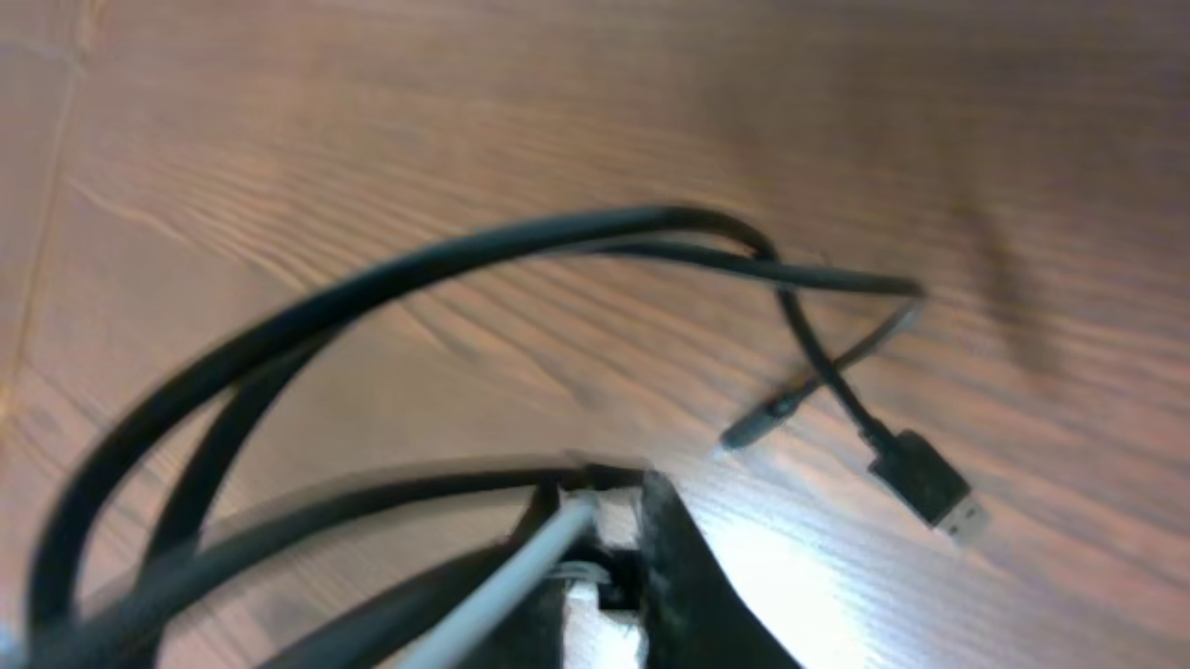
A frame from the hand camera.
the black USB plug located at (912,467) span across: 2.0 cm
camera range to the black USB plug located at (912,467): 21.8 cm
